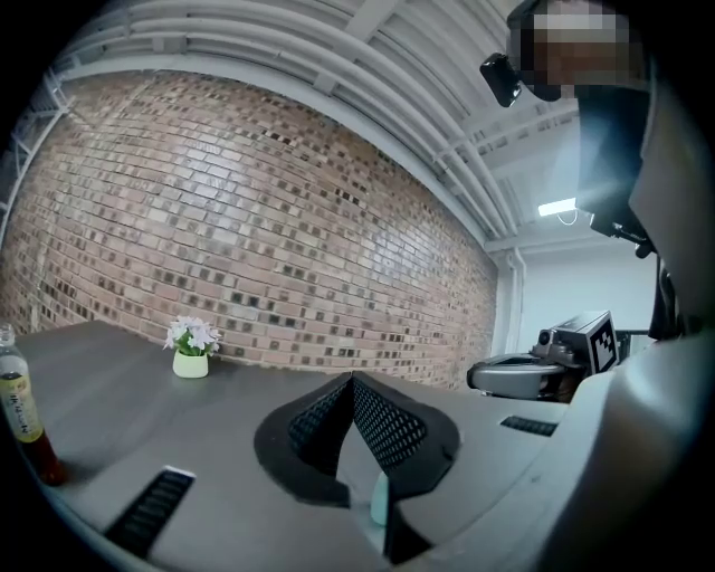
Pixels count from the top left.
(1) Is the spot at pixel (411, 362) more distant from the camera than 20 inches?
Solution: Yep.
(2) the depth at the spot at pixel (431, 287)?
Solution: Approx. 136 centimeters.
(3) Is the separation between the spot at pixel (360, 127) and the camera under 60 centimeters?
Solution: Nope.
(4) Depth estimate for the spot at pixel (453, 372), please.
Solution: Approx. 158 centimeters.
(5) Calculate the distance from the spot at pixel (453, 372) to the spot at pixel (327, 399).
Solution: Approx. 206 centimeters.
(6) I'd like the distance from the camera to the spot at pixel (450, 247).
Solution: Approx. 157 centimeters.
